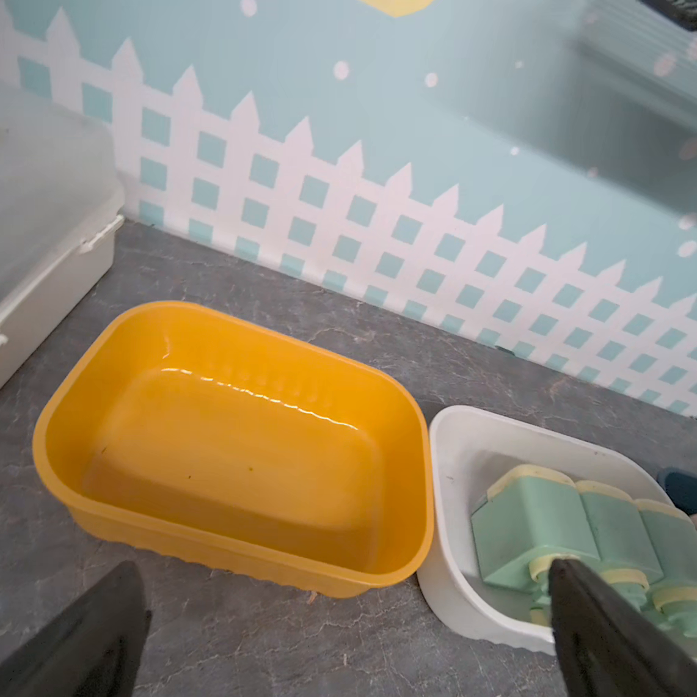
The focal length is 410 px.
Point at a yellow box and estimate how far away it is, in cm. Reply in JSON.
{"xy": [228, 449], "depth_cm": 32.3}
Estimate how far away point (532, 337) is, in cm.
60.5
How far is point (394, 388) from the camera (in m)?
0.341
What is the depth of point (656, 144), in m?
0.437
